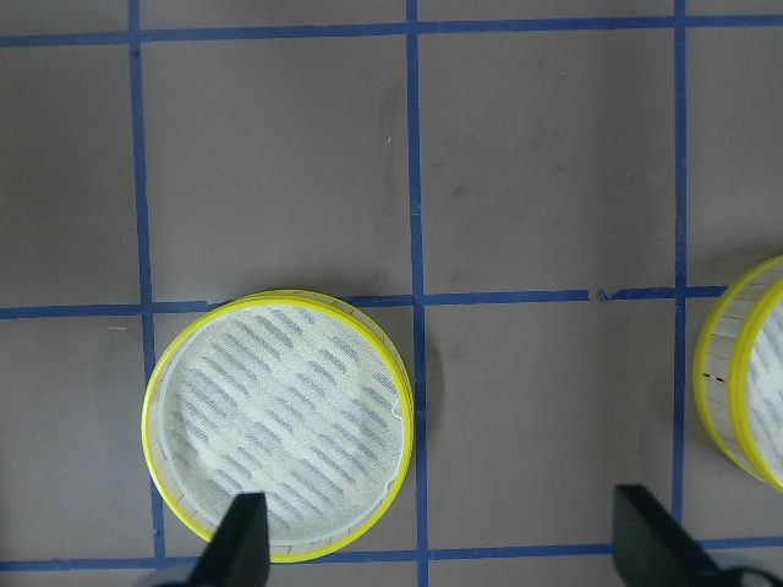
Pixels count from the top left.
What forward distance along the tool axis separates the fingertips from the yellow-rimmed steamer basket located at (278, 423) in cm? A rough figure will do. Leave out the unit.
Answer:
33
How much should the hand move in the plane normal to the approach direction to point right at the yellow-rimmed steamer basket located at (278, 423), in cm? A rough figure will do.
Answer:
left 11 / down 9
